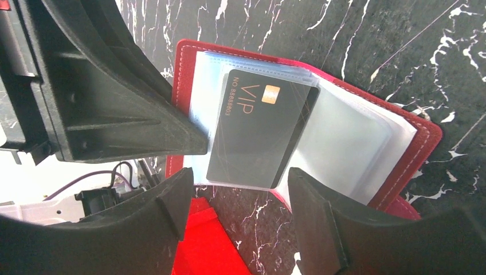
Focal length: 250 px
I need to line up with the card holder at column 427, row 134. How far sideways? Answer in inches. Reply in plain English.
The horizontal offset in the image from the tool tip to the card holder at column 427, row 134 is 3.2 inches to the right.

